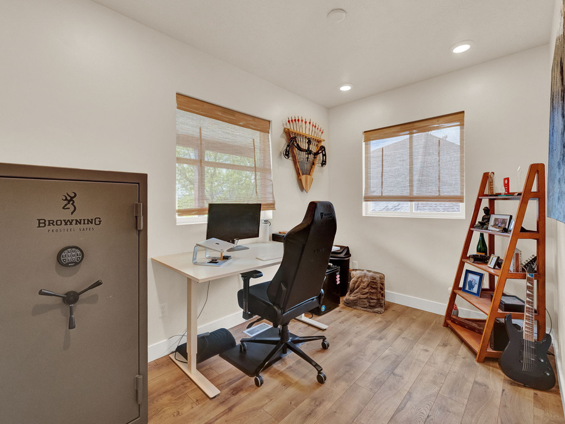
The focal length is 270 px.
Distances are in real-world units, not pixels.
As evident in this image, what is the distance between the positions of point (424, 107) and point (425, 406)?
288 centimetres

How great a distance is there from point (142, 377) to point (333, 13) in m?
2.63

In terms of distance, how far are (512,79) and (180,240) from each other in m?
3.42

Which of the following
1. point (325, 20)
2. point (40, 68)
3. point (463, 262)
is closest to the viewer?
point (40, 68)

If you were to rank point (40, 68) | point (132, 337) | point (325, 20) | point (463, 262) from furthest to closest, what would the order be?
point (463, 262)
point (325, 20)
point (40, 68)
point (132, 337)

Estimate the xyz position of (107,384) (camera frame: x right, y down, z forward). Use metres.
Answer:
(-0.82, 0.80, 1.23)

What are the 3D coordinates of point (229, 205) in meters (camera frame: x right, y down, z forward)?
(-0.48, -0.06, 2.36)

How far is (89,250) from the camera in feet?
3.80

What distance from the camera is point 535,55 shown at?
2446 millimetres

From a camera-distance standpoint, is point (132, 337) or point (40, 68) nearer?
point (132, 337)

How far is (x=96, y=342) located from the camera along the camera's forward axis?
3.90ft

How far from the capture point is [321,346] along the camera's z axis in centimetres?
234

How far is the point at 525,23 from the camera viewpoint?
2.14 metres

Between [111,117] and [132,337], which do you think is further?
[111,117]

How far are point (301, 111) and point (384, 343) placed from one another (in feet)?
9.22

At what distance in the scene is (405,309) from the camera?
3146mm

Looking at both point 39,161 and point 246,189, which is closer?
point 39,161

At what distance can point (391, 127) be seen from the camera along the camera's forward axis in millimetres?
3352

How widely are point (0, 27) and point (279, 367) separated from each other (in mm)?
2849

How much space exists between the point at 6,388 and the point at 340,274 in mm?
2964

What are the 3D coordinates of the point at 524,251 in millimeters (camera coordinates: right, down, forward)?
(2228, 364, 2503)

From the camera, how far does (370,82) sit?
3.15 meters

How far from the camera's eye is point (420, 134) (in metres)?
3.15
